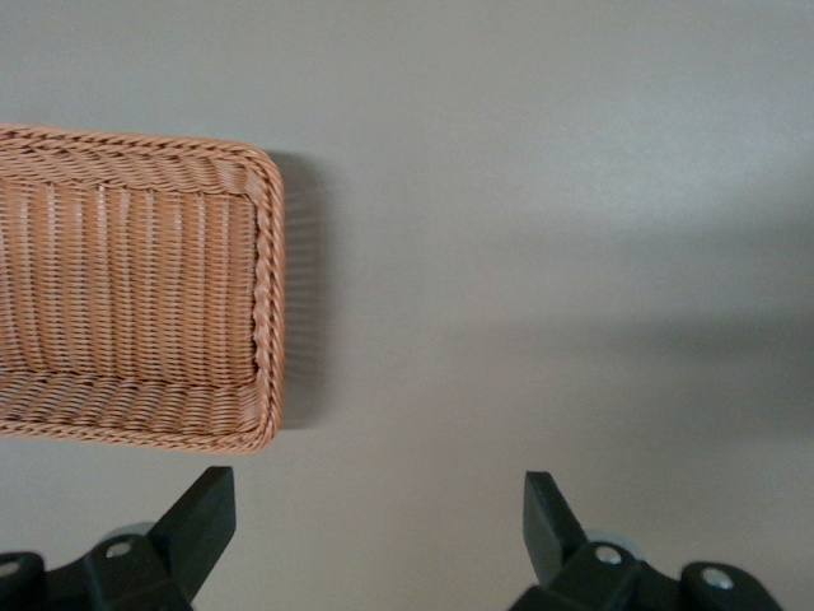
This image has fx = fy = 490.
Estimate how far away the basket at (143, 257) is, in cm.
38.9
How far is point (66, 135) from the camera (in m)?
0.358
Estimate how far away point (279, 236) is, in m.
0.366
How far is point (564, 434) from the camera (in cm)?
46.2
